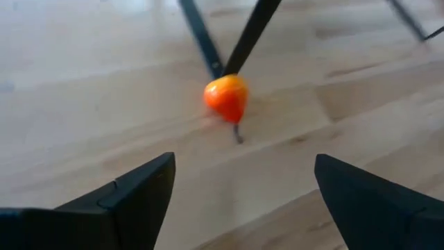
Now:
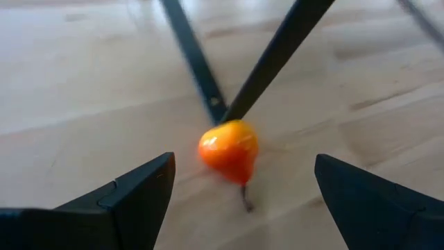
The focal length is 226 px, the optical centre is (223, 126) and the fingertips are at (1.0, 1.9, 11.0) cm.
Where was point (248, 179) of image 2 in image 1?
[239, 120]
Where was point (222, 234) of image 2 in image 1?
[219, 156]
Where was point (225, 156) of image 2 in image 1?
[223, 100]
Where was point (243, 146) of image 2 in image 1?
[236, 93]
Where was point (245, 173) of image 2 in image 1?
[238, 113]
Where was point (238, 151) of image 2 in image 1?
[232, 97]
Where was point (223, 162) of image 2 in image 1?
[220, 104]
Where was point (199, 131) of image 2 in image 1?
[204, 85]
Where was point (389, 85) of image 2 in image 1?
[361, 59]
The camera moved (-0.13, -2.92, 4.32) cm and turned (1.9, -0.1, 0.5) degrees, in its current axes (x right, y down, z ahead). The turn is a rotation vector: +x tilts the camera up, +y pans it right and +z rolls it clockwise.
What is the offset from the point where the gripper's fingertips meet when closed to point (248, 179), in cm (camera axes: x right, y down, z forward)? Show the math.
Same point in image 1: (239, 120)
Lens distortion: small
Corrected for the turn = (239, 120) rotated by (-1.9, 0.1, -0.5) degrees = (239, 127)
Disparity in y = 127 - 179 = -52 px
Pixels from centre = 127 - 126 = 1 px
Depth = (focal length * move down - pixels from centre * move ahead) / disparity = (226 * (-2.92) - 1 * 4.32) / (-52) = (-659.92 - 4.32) / (-52) = -664.24 / (-52) = 12.8 cm
Right of the camera = (x - centre x) * depth / focal length = (248 - 223) * 12.8 / 226 = 1.4 cm
Down from the camera = (y - centre y) * depth / focal length = (179 - 126) * 12.8 / 226 = 3.0 cm
Offset = (right, down, depth) - fingertips = (1.4, 3.0, 12.8) - (1.0, 1.9, 11.0) = (0.4, 1.1, 1.8) cm
Is that point where the fingertips would close? maybe
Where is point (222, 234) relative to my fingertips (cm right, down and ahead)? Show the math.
Same point in image 1: (219, 156)
Lens distortion: small
Corrected for the turn = (219, 156) rotated by (-1.9, 0.1, -0.5) degrees = (220, 164)
Disparity in y = 164 - 234 = -70 px
Pixels from centre = 164 - 126 = 38 px
Depth = (focal length * move down - pixels from centre * move ahead) / disparity = (226 * (-2.92) - 38 * 4.32) / (-70) = (-659.92 - 164.16) / (-70) = -824.08 / (-70) = 11.8 cm
Right of the camera = (x - centre x) * depth / focal length = (222 - 223) * 11.8 / 226 = -0.1 cm
Down from the camera = (y - centre y) * depth / focal length = (234 - 126) * 11.8 / 226 = 5.6 cm
Offset = (right, down, depth) - fingertips = (-0.1, 5.6, 11.8) - (1.0, 1.9, 11.0) = (-1.1, 3.7, 0.8) cm
Is that point where the fingertips would close? no
